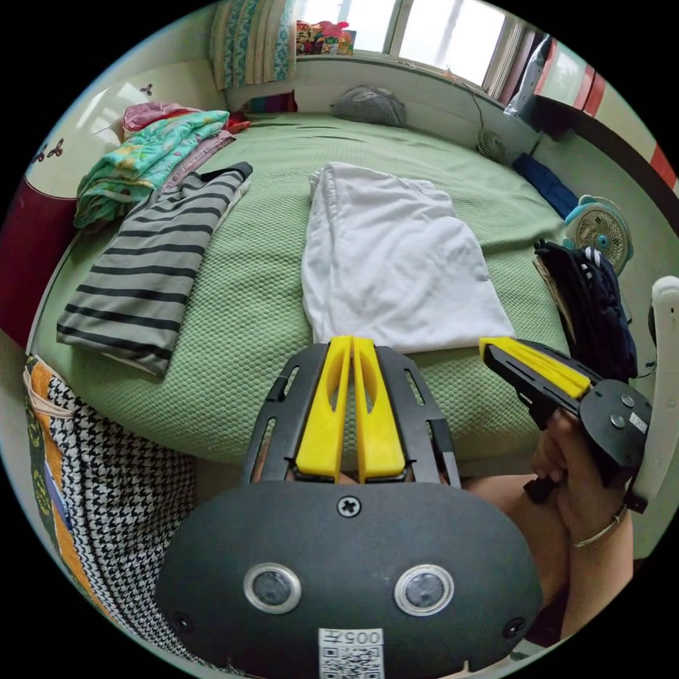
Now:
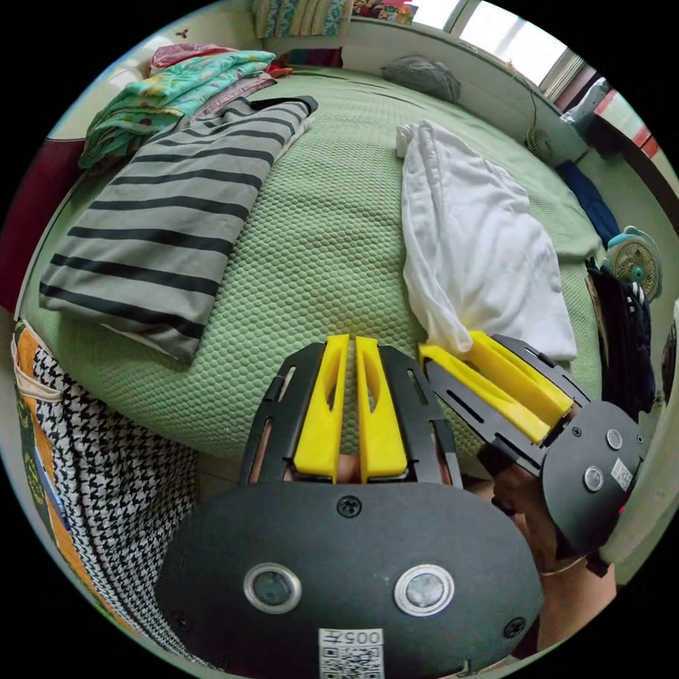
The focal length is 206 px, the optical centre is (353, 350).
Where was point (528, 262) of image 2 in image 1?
[434, 260]
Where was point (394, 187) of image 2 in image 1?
[303, 230]
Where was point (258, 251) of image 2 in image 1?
[204, 298]
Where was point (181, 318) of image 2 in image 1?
[156, 346]
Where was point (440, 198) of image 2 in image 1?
[335, 229]
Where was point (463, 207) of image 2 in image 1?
[359, 229]
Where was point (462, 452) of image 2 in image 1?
hidden
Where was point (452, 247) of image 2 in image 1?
[339, 267]
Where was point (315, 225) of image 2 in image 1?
[240, 274]
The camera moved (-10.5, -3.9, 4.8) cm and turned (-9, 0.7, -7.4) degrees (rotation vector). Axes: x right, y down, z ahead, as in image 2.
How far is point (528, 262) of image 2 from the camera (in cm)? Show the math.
In image 1: (434, 260)
Lens distortion: too large to triangulate
Depth by eye ≈ 21.2 cm
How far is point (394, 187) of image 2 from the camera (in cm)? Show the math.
In image 1: (303, 230)
Lens distortion: too large to triangulate
Depth by eye ≈ 20.6 cm
